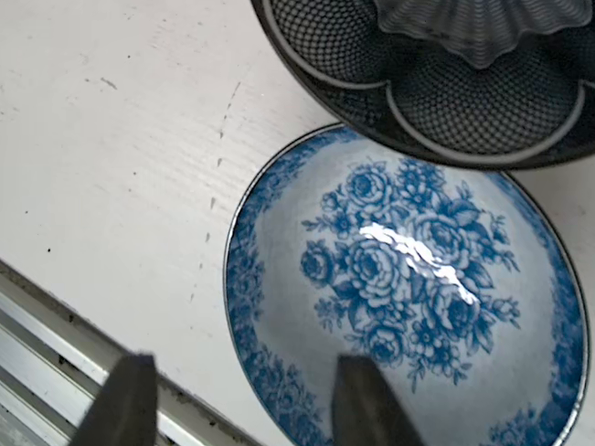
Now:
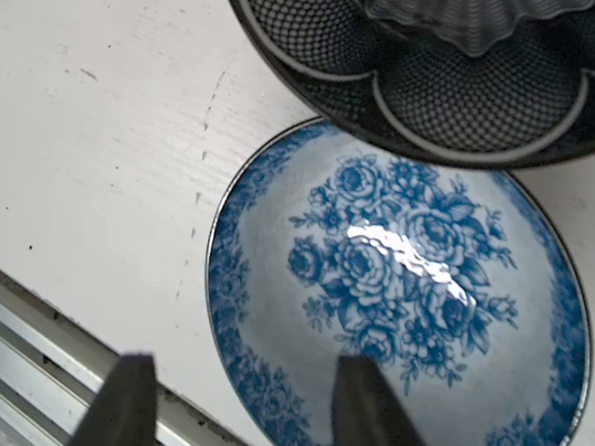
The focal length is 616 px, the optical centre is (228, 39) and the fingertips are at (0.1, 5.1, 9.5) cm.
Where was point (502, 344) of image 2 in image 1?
[505, 343]
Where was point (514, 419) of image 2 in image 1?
[516, 414]
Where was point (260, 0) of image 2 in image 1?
[284, 14]
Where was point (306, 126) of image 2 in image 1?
[321, 133]
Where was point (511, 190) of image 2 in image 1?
[513, 194]
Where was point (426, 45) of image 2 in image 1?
[435, 57]
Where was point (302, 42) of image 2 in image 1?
[322, 53]
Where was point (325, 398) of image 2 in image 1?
[329, 398]
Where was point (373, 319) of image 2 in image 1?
[381, 320]
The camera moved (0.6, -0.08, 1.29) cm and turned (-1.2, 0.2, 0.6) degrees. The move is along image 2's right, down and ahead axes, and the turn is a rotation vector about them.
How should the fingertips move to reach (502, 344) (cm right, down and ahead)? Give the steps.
Match in image 1: (505, 343)
Lens distortion: small
Without the rotation = (505, 343) rotated by (1.2, -0.2, -0.6) degrees = (503, 324)
Disparity in y = 324 - 344 = -20 px
Pixels from centre = 324 - 39 = 285 px
Depth = (focal length * move down - pixels from centre * move ahead) / disparity = (616 * (-0.08) - 285 * 1.29) / (-20) = (-49.28 - 367.65) / (-20) = -416.93 / (-20) = 20.8 cm
Right of the camera ≈ 9.3 cm
Down from the camera ≈ 9.7 cm
Offset = (right, down, depth) - fingertips = (9.3, 9.7, 20.8) - (0.1, 5.1, 9.5) = (9.2, 4.6, 11.3) cm
Between the fingers? no
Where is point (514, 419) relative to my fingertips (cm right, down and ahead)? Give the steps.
Match in image 1: (516, 414)
Lens distortion: small
Without the rotation = (516, 414) rotated by (1.2, -0.2, -0.6) degrees = (514, 393)
Disparity in y = 393 - 419 = -26 px
Pixels from centre = 393 - 39 = 354 px
Depth = (focal length * move down - pixels from centre * move ahead) / disparity = (616 * (-0.08) - 354 * 1.29) / (-26) = (-49.28 - 456.66) / (-26) = -505.94 / (-26) = 19.5 cm
Right of the camera ≈ 9.0 cm
Down from the camera ≈ 11.3 cm
Offset = (right, down, depth) - fingertips = (9.0, 11.3, 19.5) - (0.1, 5.1, 9.5) = (8.9, 6.2, 10.0) cm
Between the fingers? no
